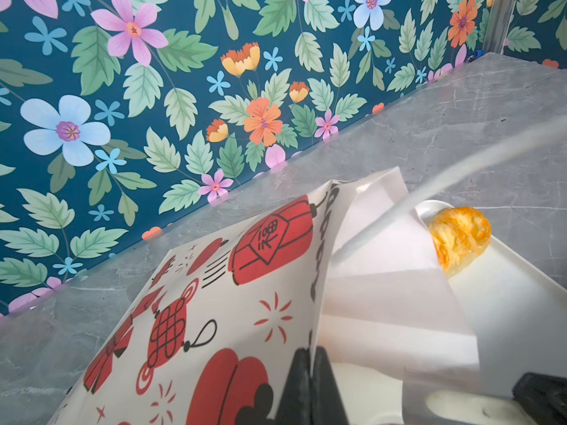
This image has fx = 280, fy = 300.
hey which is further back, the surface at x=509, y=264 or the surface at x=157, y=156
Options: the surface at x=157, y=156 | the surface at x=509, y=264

the surface at x=157, y=156

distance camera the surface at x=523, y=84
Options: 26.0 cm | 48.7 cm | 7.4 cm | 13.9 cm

48.7 cm

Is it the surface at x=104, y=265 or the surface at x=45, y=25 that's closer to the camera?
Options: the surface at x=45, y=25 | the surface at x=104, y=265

the surface at x=45, y=25

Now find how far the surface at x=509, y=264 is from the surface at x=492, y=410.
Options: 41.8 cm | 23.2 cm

23.2 cm

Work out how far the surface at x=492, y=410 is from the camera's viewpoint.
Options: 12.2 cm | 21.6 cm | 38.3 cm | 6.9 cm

12.2 cm

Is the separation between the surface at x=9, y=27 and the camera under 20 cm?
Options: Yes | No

No

